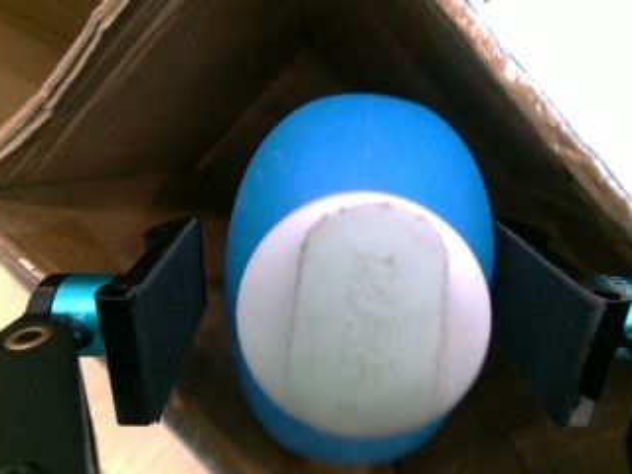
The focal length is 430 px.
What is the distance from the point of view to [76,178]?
12.4 centimetres

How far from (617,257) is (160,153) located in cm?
15.4

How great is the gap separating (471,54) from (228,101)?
136mm

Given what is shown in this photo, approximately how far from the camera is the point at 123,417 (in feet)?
0.24

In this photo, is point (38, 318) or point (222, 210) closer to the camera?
point (38, 318)

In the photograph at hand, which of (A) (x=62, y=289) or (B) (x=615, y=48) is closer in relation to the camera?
(A) (x=62, y=289)

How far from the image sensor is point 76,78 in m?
0.08

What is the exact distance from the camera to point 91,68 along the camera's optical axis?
8.2 centimetres

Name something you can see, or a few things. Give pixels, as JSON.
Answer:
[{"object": "rounded plastic bottle", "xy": [362, 297]}]

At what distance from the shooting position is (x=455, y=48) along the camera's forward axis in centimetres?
8.5

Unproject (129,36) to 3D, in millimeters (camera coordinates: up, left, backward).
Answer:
(41, 38, -85)

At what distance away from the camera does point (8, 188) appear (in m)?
0.10

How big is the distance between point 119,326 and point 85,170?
0.08 metres

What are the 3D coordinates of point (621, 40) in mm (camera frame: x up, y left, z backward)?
(100, -156, -222)

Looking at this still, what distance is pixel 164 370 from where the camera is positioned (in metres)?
0.08

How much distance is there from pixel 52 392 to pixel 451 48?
0.09 meters

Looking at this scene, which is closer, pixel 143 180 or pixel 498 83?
pixel 498 83

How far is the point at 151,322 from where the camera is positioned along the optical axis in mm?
73
